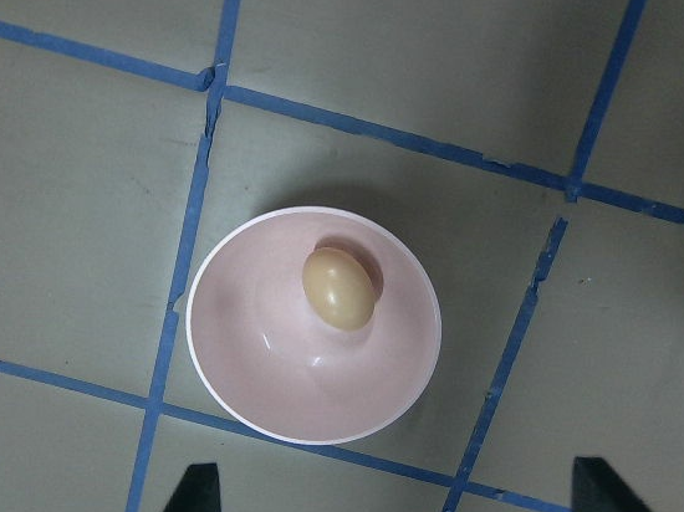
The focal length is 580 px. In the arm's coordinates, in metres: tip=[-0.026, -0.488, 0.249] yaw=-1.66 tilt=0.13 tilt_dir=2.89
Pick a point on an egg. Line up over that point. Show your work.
Egg: at (338, 288)
Spot straight below the gripper: (374, 272)
Offset right in the image ≈ -0.024 m
Offset up in the image ≈ -0.005 m
Image right, in the arm's axes = (cos(yaw), sin(yaw)) = (cos(-1.66), sin(-1.66)) = (-0.089, -0.996)
Image up, in the arm's axes = (-sin(yaw), cos(yaw)) = (0.996, -0.089)
Move = offset right * image right + offset up * image up = -0.024 * (-0.089, -0.996) + (-0.005) * (0.996, -0.089) = (-0.003, 0.024) m
Goal = tip + move = (-0.026, -0.488) + (-0.003, 0.024) = (-0.029, -0.464) m
Distance to move = sqrt((-0.003)^2 + 0.024^2) = 0.024 m
Lined up already (within 0.02 m)? 0.024 >= 0.02, so no
